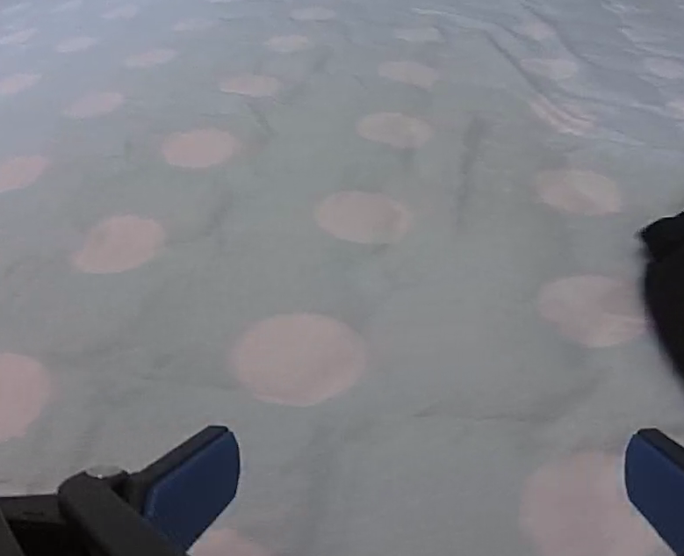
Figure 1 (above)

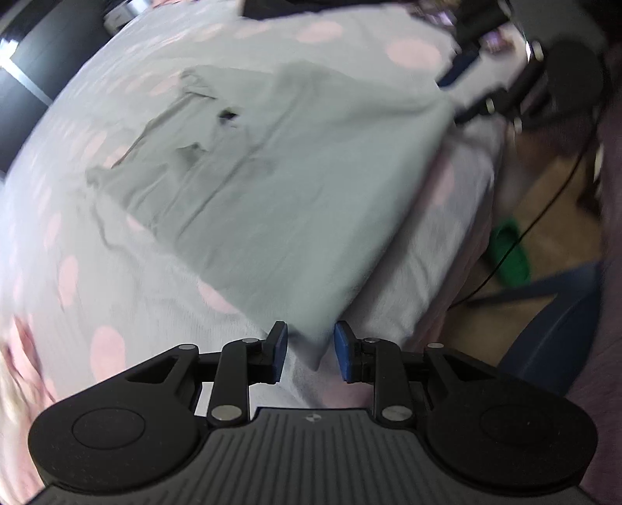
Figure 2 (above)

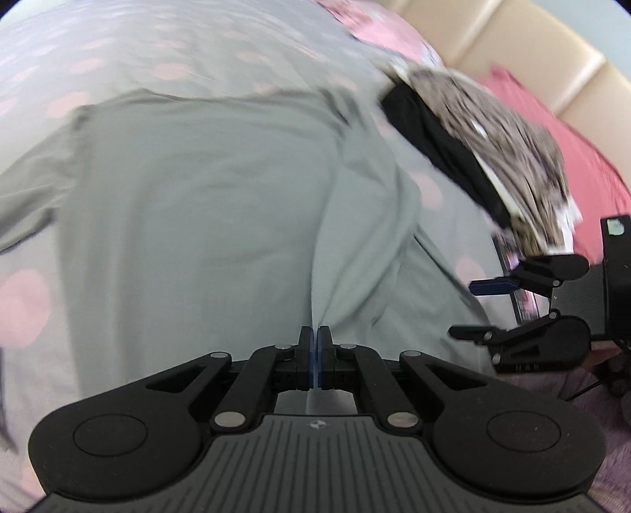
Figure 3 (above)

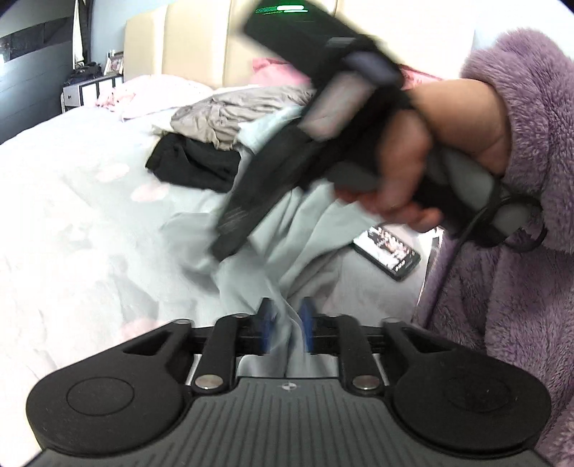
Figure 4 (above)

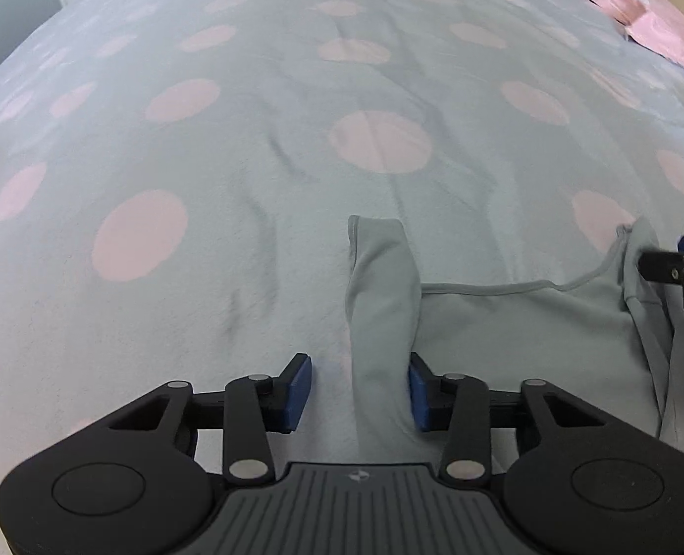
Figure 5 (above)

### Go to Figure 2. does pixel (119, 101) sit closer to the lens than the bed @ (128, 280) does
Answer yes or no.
No.

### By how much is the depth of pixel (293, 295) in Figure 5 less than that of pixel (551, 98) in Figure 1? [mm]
462mm.

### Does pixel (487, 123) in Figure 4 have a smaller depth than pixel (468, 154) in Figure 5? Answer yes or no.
Yes.

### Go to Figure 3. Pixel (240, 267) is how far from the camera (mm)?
238mm.

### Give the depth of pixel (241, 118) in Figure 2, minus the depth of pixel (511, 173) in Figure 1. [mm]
-259mm.

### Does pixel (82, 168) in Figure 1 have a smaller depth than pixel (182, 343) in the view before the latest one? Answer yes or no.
No.

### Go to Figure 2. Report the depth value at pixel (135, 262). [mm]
264mm.

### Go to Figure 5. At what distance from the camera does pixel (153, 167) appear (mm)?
242mm.

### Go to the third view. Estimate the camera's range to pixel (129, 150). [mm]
259mm.

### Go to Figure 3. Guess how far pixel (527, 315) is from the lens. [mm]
360mm.

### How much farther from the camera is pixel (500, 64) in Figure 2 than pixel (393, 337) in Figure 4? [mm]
165mm.

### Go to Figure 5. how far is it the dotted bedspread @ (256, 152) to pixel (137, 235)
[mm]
100mm.

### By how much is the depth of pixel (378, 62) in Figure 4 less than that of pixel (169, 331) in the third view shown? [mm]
106mm.

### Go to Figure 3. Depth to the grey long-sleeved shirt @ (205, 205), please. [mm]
253mm.

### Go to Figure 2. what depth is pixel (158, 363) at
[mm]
80mm.

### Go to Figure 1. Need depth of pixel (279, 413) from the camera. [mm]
340mm.

